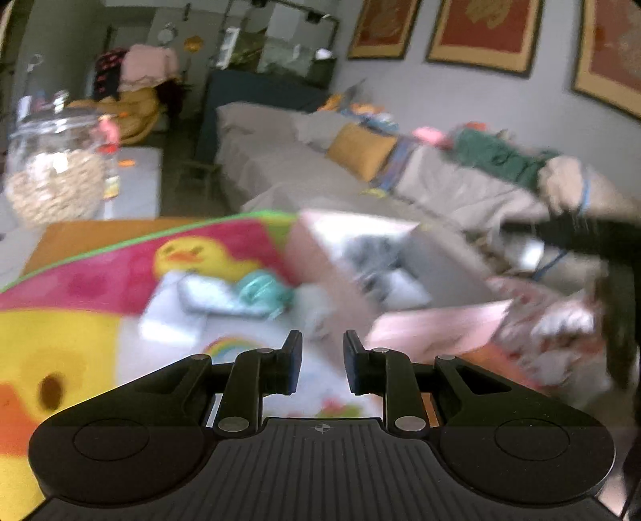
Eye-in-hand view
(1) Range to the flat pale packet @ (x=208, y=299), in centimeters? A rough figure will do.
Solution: 25 cm
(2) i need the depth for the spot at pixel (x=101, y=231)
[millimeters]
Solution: 326 mm
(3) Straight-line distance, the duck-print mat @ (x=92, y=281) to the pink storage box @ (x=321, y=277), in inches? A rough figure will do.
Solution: 9 in
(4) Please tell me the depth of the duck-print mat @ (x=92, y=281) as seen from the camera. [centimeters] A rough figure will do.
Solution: 23 cm
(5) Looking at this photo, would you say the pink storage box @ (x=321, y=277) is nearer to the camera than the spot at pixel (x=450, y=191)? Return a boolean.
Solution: True
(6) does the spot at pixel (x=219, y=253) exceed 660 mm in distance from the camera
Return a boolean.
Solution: False
